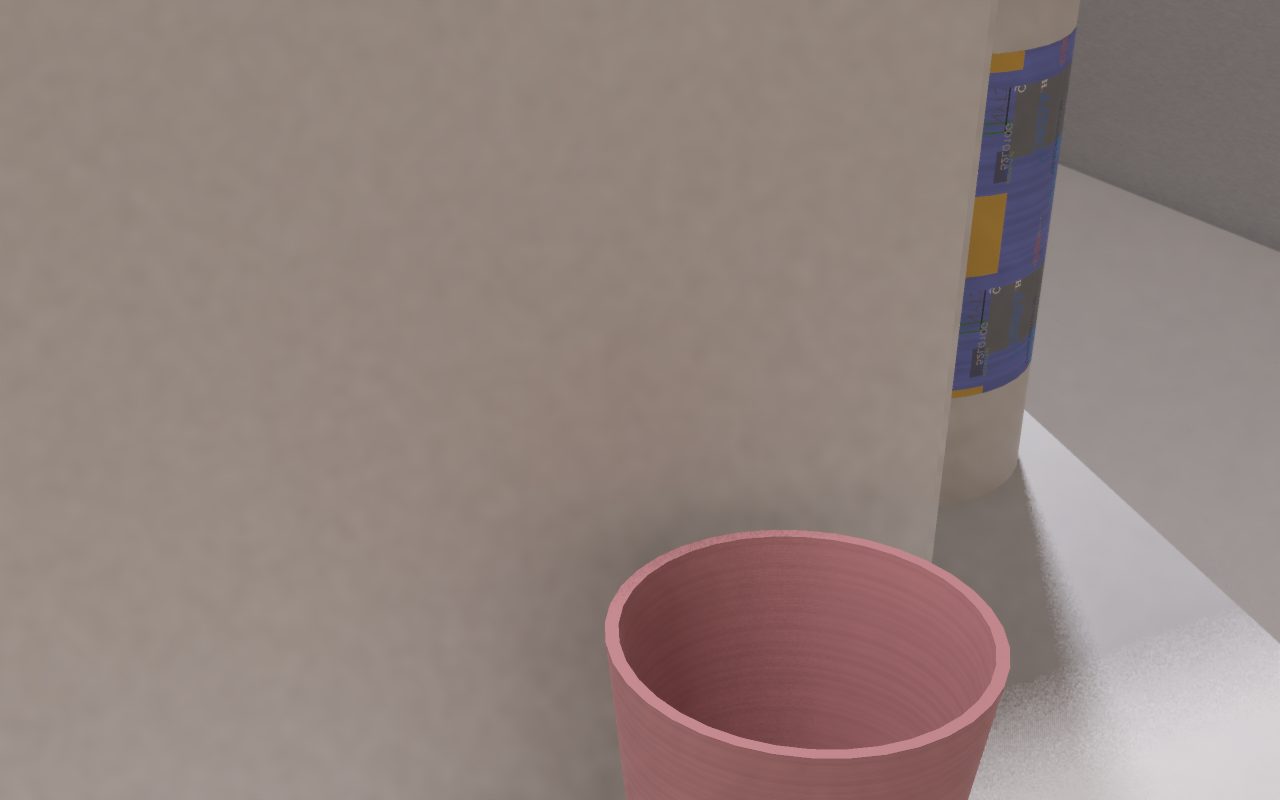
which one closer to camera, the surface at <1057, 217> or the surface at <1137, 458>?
The surface at <1137, 458>
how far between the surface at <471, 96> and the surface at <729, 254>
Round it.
0.08 m
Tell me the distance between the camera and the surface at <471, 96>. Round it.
0.45 m
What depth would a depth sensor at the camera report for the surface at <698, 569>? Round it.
0.51 m
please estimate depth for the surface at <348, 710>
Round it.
0.50 m
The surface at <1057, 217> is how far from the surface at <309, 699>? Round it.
2.96 m
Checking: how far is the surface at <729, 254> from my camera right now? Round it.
0.51 m
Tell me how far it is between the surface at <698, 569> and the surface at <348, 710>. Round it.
0.09 m
